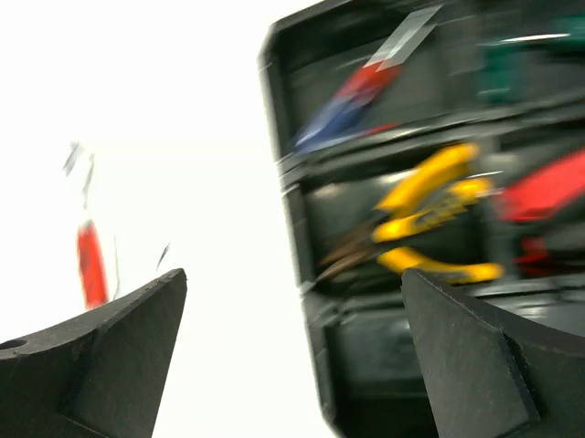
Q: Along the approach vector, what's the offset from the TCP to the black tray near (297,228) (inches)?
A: About 5.2 in.
